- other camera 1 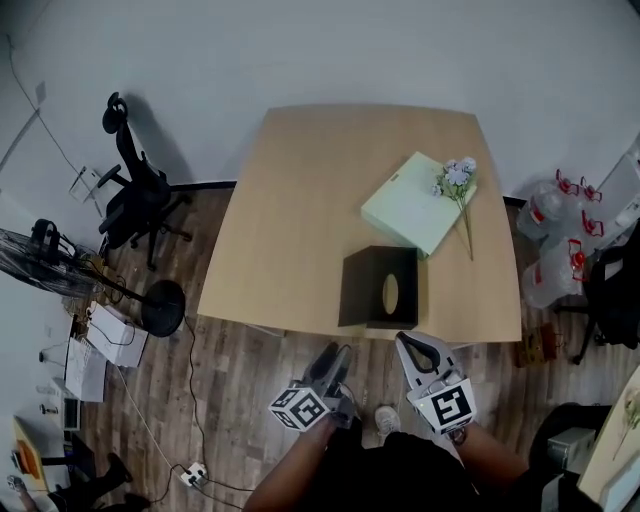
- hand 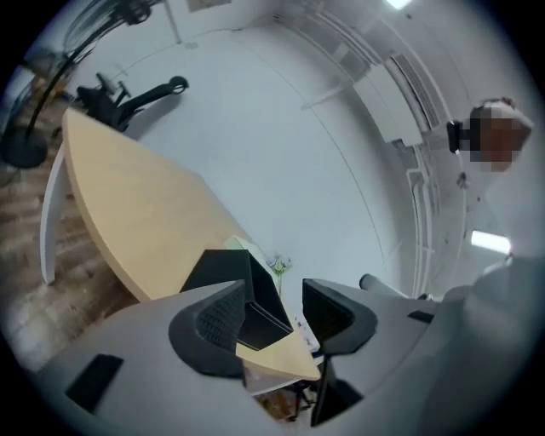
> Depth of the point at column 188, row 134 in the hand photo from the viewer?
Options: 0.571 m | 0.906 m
0.906 m
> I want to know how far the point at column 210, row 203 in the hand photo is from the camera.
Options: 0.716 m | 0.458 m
0.716 m
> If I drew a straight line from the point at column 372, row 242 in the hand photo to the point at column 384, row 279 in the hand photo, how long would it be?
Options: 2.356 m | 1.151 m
1.151 m
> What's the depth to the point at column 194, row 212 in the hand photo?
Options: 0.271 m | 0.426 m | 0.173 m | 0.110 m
0.426 m
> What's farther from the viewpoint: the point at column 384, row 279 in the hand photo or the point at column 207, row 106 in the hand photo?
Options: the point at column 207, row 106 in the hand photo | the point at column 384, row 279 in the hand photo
the point at column 384, row 279 in the hand photo
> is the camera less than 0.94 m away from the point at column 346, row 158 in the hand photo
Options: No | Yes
No
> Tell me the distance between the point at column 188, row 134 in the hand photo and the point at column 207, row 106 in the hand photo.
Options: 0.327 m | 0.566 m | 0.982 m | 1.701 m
0.327 m
